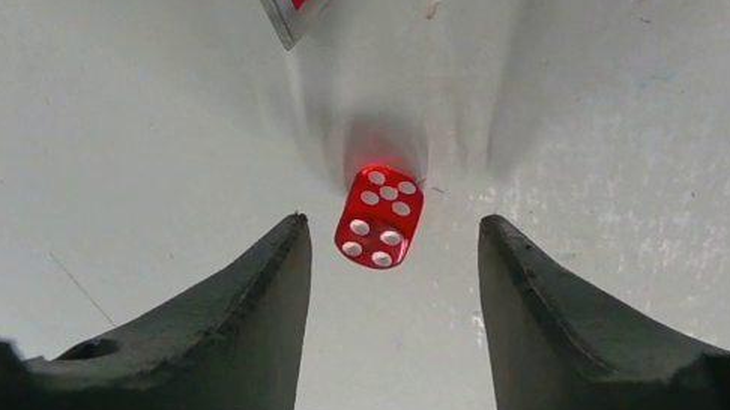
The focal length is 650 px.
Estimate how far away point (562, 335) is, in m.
0.08
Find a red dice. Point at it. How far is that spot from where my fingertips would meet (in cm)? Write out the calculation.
Where the fingertips would meet: at (392, 232), depth ~ 14.9 cm
Red dice: at (383, 201), depth ~ 15.3 cm
Ahead = object depth - fingertip depth = 15.3 - 14.9 = 0.4 cm
Right of the fingertips ~ -0.2 cm
Down from the fingertips ~ -0.7 cm
Total distance = sqrt(ahead**2 + right**2 + down**2) = sqrt(0.4**2 + (-0.2)**2 + (-0.7)**2) = 0.8 cm
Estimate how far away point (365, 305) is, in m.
0.19
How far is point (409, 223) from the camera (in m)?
0.15
